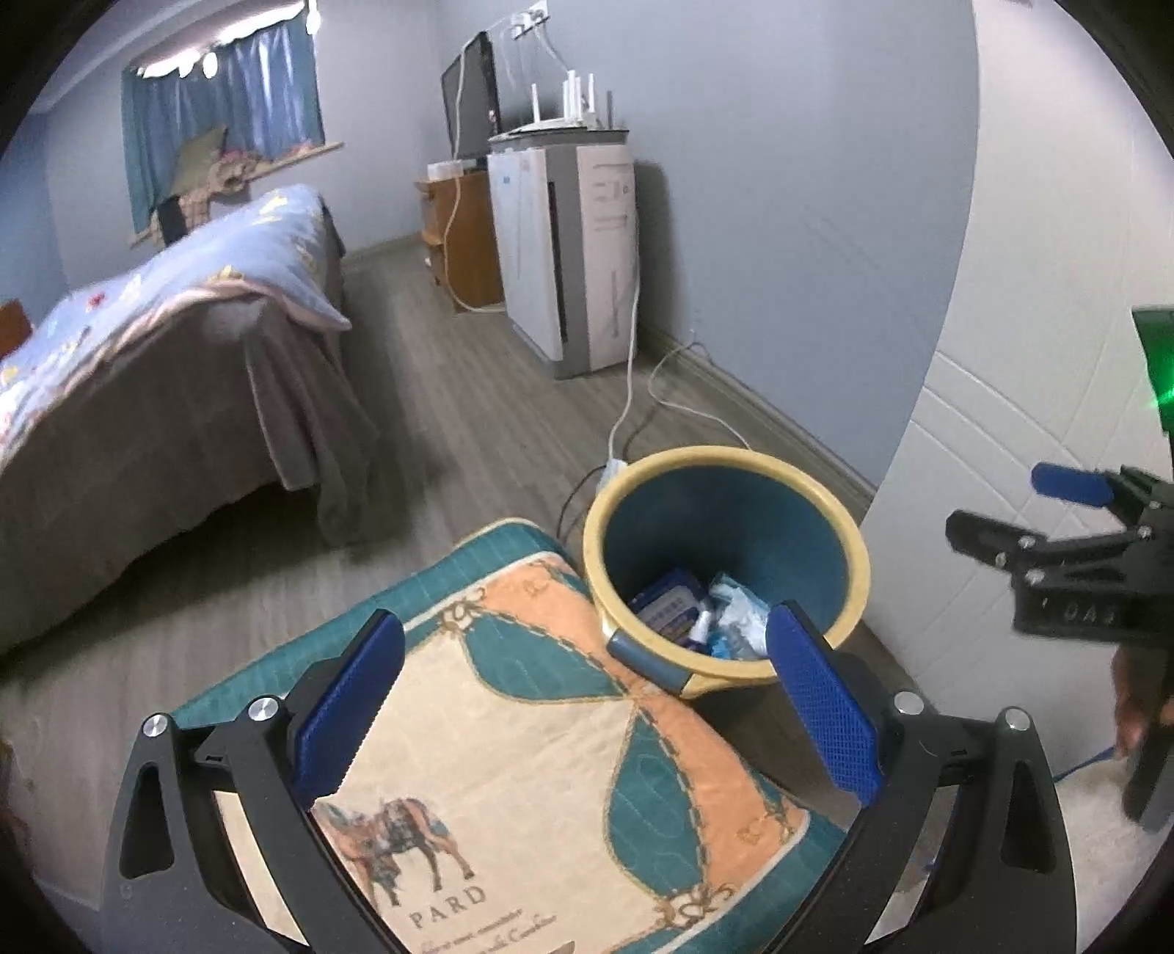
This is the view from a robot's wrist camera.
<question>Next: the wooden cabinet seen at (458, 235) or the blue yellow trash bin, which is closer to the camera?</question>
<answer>The blue yellow trash bin</answer>
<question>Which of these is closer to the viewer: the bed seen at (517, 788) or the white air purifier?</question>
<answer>The bed</answer>
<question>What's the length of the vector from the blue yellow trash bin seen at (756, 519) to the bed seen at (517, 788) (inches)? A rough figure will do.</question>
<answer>15 inches</answer>
